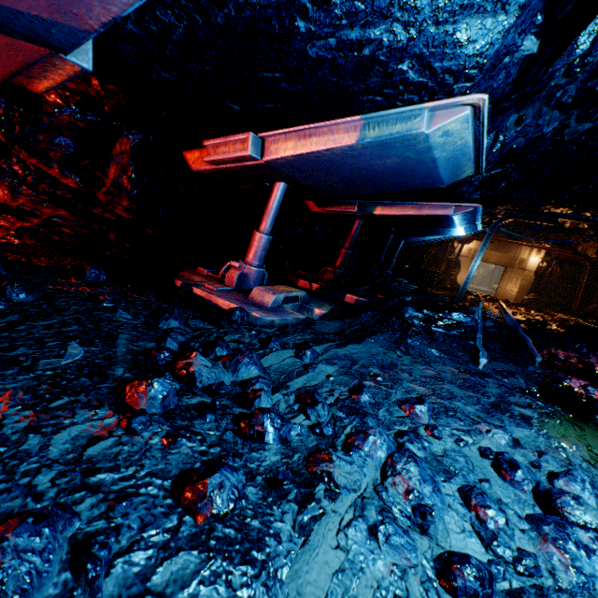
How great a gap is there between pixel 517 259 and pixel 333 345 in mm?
22318

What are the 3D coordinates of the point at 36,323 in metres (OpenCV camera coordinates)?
(-1.62, 0.15, 1.85)

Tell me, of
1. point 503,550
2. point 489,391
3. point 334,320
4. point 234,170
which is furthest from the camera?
point 334,320

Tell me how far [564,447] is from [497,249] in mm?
21868

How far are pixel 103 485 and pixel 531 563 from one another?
68.1 inches

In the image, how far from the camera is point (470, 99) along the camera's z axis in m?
2.04

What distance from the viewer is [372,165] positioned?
303 cm

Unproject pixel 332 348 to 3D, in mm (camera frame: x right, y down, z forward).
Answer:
(343, 507, 3090)

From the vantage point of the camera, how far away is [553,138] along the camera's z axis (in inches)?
147

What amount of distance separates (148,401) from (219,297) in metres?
2.10

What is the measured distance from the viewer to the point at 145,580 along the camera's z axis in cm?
81

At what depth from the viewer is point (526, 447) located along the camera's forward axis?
7.39 feet

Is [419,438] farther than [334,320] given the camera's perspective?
No

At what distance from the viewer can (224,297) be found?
351cm

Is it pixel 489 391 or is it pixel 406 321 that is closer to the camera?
pixel 489 391

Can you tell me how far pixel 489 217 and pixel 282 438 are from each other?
457 inches

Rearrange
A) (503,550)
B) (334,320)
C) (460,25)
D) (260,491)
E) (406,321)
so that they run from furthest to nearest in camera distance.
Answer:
(406,321) > (334,320) > (460,25) > (503,550) > (260,491)

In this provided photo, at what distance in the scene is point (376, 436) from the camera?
1.69 meters

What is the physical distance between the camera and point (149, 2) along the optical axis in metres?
1.58

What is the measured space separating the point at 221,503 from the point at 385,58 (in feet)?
8.43

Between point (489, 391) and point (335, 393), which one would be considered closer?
point (335, 393)

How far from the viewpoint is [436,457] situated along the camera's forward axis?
1.83 m

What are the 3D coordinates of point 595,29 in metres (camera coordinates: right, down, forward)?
(2.85, -2.59, 2.88)
